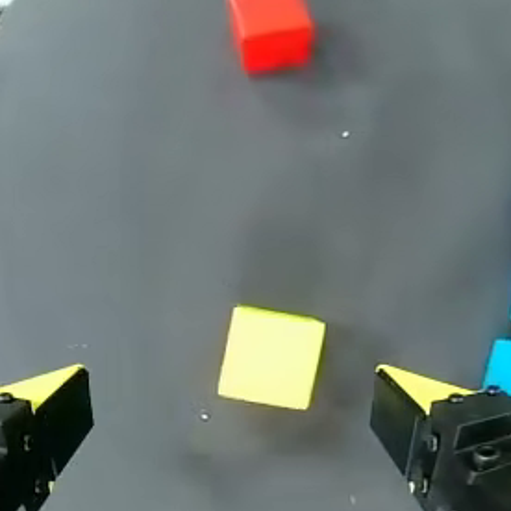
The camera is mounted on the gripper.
What does the yellow cube seen at (273, 348) measure across? Answer: It measures about 1.2 inches.
How far is it from the yellow cube seen at (273, 348) over to the red cube seen at (267, 8)? Answer: 5.1 inches
